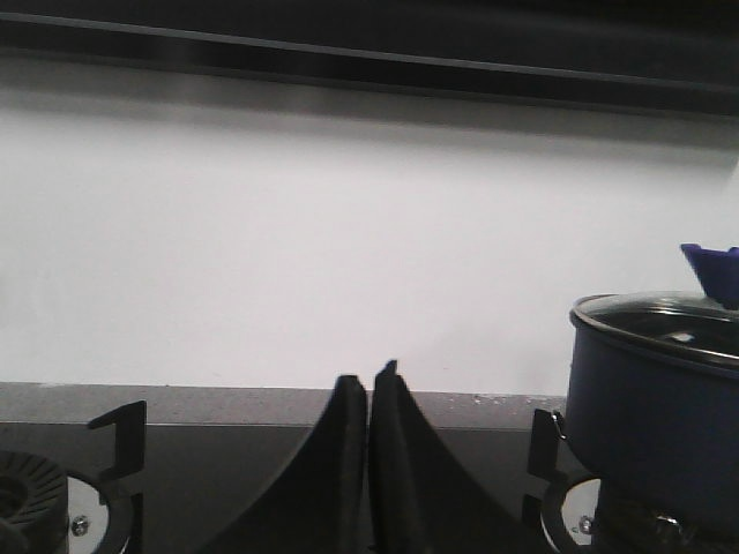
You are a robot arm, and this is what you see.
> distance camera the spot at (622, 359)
Roughly 0.305m
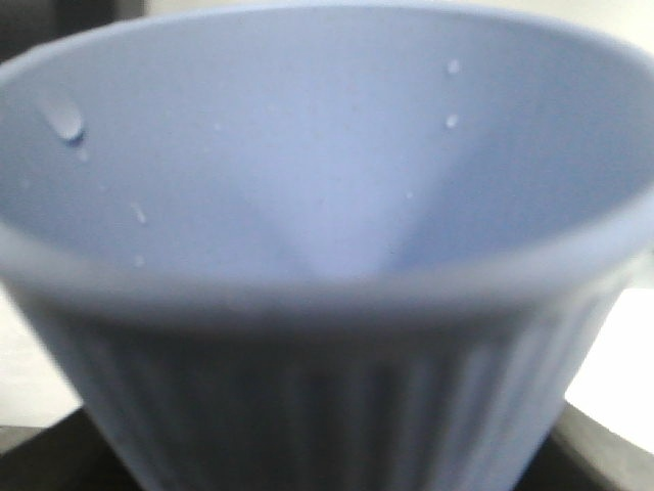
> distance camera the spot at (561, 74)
Roughly 0.112m
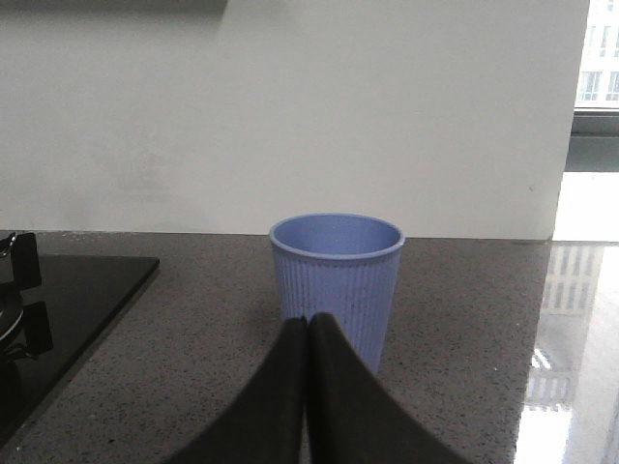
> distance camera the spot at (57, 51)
Roughly 0.542m
